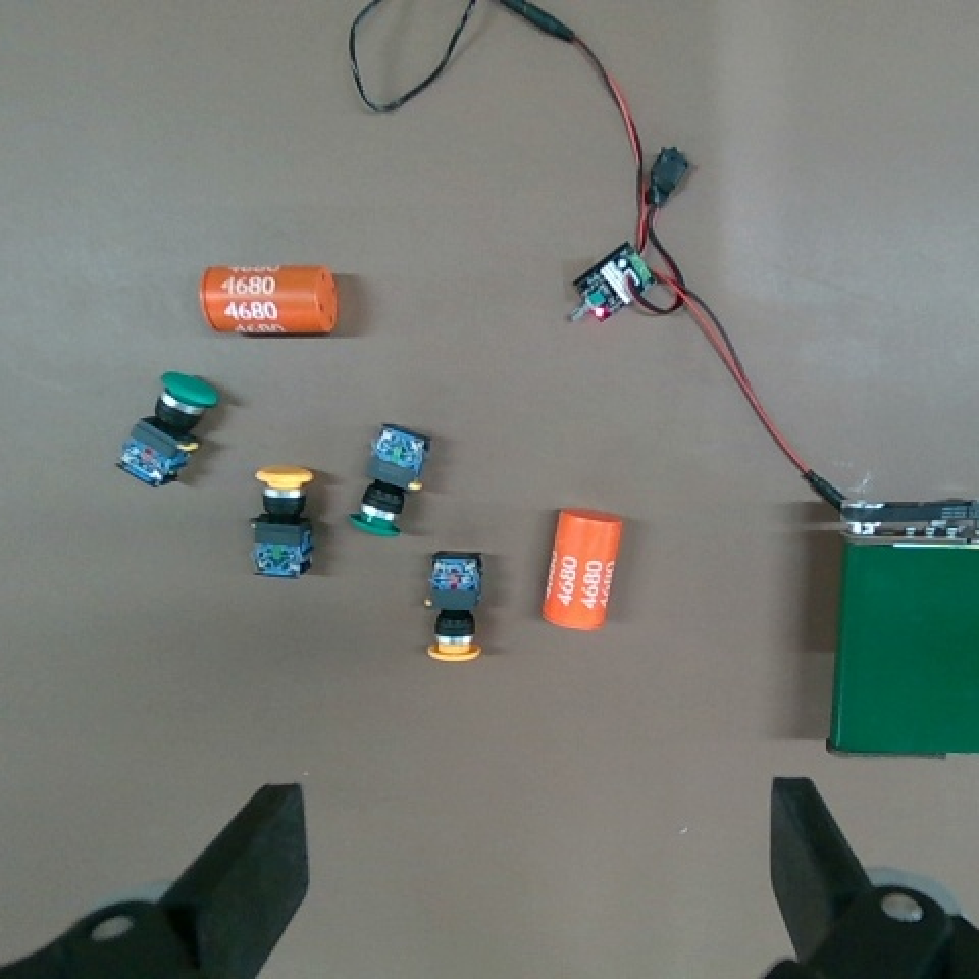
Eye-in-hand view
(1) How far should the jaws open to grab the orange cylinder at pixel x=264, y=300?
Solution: 4.4 centimeters.
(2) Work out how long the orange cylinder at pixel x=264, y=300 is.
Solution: 8.8 centimeters.
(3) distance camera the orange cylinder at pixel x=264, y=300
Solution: 53.3 centimeters.
